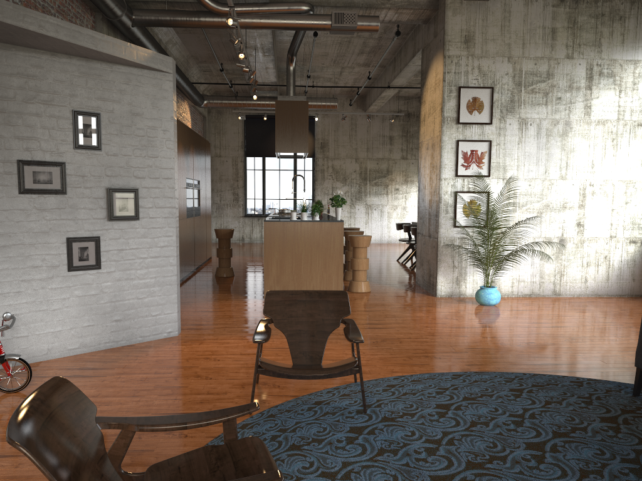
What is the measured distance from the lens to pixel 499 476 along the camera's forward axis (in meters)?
3.21

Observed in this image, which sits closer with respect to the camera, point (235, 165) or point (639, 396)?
point (639, 396)

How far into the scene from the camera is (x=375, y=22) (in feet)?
28.6

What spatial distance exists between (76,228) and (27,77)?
57.0 inches

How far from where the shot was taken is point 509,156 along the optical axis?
8.95 meters

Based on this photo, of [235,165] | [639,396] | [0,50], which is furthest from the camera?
[235,165]

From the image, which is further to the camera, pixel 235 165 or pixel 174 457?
pixel 235 165

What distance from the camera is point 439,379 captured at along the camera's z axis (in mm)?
4943

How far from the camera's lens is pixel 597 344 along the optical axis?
6213 millimetres

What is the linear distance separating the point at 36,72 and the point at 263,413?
377 centimetres

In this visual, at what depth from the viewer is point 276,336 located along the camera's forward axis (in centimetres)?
644

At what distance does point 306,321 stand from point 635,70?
7.54m

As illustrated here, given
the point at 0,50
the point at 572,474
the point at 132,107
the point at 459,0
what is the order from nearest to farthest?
the point at 572,474
the point at 0,50
the point at 132,107
the point at 459,0

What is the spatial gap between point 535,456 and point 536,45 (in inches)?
289

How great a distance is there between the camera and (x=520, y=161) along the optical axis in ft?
29.4

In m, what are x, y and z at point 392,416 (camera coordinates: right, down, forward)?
(0.52, 1.16, 4.09)

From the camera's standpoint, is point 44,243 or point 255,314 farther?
point 255,314

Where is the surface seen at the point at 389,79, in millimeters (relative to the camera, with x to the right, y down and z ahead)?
(1847, -4809, 14949)

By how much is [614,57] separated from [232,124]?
13267 mm

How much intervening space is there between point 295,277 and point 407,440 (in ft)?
17.1

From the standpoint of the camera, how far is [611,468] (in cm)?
331

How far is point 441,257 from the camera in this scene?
357 inches

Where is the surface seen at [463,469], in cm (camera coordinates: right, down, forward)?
(84, 125, 329)
